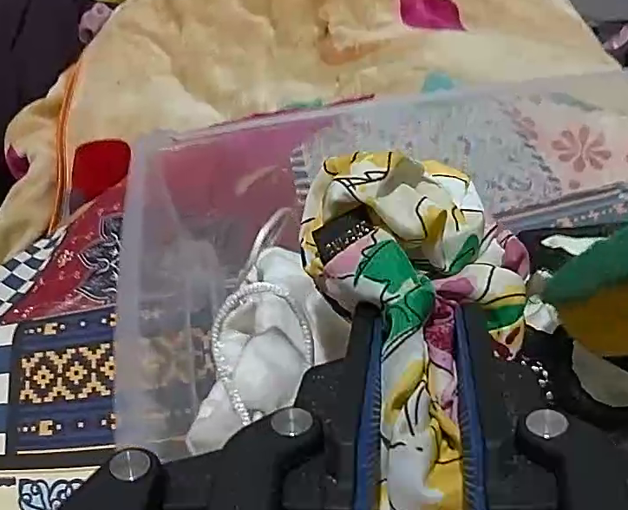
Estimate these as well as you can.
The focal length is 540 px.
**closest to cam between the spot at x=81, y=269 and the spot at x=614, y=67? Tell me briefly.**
The spot at x=81, y=269, by the look of it.

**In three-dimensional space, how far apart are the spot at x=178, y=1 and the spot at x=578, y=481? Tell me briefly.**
About 719 mm apart.

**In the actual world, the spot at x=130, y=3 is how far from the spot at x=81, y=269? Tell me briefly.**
Best guess: 524 mm.

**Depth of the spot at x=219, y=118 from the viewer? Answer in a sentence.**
I'd say 563 mm.

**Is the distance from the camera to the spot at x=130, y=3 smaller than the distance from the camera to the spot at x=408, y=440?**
No.

